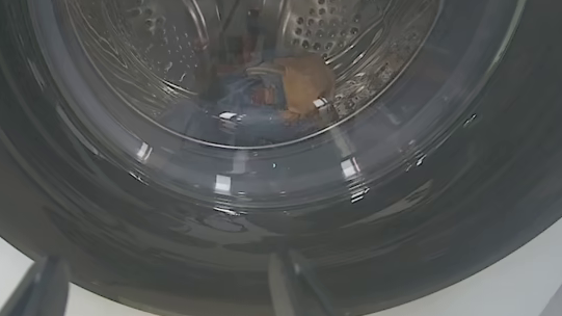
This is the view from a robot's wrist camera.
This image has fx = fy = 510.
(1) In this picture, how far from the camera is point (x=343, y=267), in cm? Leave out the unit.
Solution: 37.5
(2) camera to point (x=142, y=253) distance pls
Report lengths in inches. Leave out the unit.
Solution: 13.8
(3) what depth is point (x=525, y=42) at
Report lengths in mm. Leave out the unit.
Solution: 326
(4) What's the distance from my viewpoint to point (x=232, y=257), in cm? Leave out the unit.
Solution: 36.5
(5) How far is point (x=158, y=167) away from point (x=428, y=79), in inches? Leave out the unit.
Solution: 7.7
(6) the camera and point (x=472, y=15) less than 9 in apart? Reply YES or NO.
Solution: NO.
